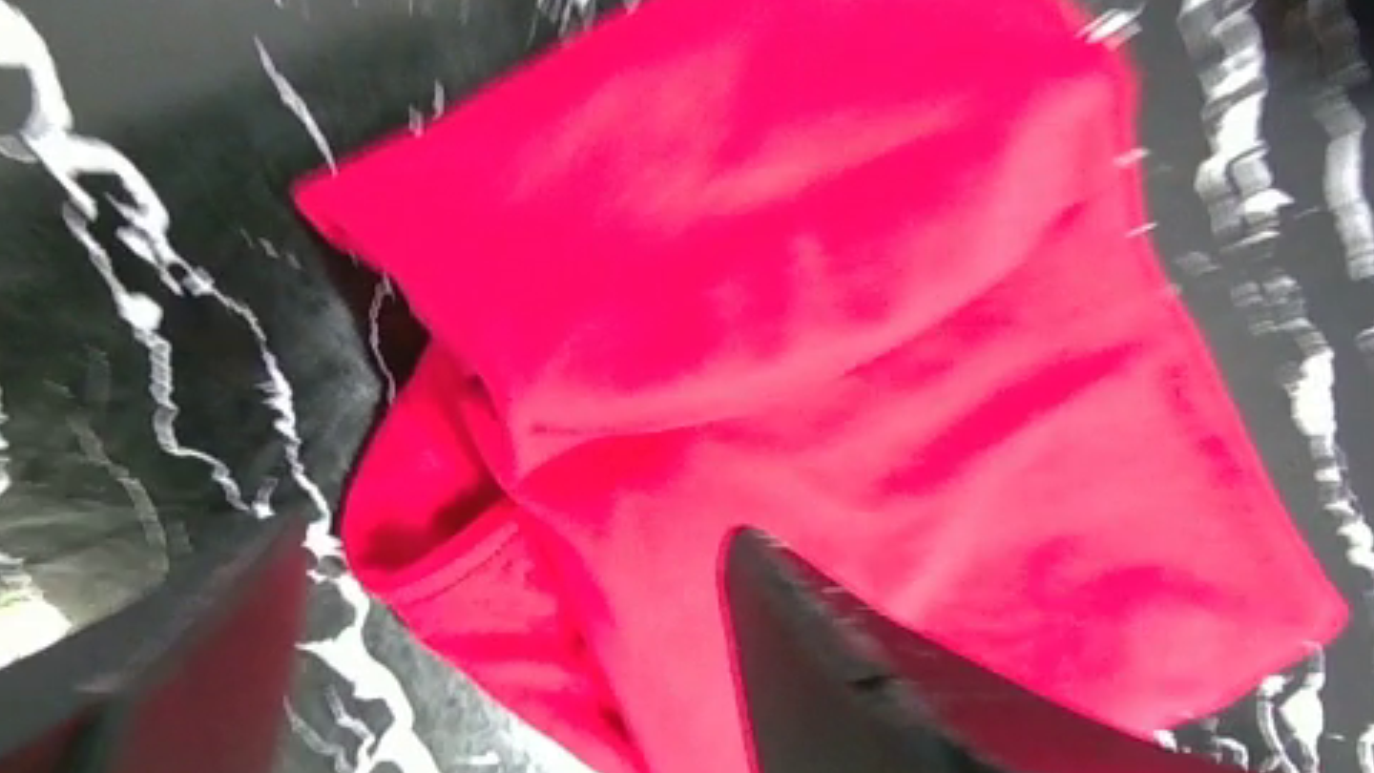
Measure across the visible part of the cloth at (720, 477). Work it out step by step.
Physical size ≈ 22.0 cm
Edge pixels: (461, 665), (1137, 178)
Apparent size = √((1137 - 461)² + (665 - 178)²) = 833 px
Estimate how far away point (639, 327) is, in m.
0.237
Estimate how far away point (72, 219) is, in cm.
25.4
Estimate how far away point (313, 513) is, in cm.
27.6
